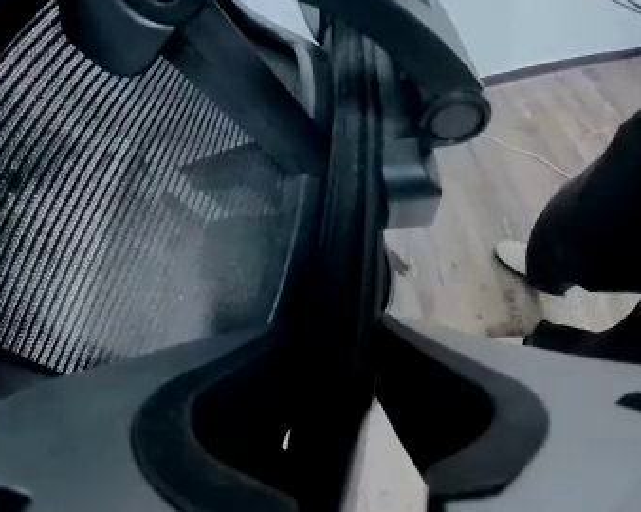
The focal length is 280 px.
(1) Check the photo: how much farther is point (450, 232) than point (512, 317) in m?
Solution: around 0.161 m
(2) Check the photo: how much farther is point (495, 152) than point (480, 321) in m?
Solution: around 0.168 m
(3) Determine the distance from point (459, 207) to point (469, 224). Give it in m.
Solution: around 0.090 m
(4) Point (490, 296) — depth in m?
Solution: around 1.023 m
(5) Please tell me the depth of point (459, 207) as seen from the camera. Give it in m.
Solution: around 1.157 m
(6) Is point (469, 224) nearer than 0.5 m to the camera or not?
Solution: no
(7) Any idea how far point (450, 232) is from point (495, 152) in m?
Solution: around 0.498 m
(8) Point (480, 321) and point (512, 317): distance in m?
Solution: around 0.129 m
